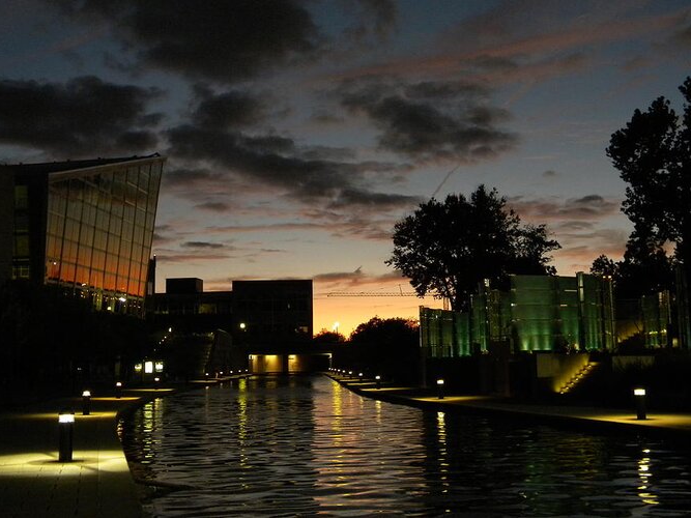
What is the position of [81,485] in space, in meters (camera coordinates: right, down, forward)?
(-3.44, 2.95, 13.68)

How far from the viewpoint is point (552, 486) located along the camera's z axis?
14.6 metres

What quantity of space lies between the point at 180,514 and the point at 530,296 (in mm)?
36031

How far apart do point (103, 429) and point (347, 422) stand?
7699 millimetres

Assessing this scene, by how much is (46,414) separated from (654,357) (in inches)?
822

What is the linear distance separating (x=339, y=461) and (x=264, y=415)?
51.5 feet

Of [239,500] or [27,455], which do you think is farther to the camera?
[27,455]

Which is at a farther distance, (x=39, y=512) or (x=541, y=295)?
(x=541, y=295)

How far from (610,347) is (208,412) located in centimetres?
2080

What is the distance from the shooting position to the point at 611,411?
1192 inches

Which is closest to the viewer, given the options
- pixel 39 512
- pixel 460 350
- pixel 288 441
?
pixel 39 512

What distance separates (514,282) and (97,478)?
3425cm

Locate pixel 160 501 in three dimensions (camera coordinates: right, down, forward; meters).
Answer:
(-2.37, 3.11, 13.46)

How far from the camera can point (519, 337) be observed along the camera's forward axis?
153 ft

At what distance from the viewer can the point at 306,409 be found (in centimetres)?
3812

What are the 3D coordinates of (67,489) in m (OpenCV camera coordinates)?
(-3.50, 2.91, 13.25)

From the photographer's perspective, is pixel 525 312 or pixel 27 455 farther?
pixel 525 312

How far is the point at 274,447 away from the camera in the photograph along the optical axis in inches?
859

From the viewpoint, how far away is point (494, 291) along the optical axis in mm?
49868

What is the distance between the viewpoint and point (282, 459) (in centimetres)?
1911

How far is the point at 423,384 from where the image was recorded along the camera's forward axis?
2582 inches

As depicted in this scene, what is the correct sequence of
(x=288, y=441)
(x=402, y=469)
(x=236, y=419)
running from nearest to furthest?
(x=402, y=469) → (x=288, y=441) → (x=236, y=419)

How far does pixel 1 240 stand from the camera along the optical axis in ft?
227
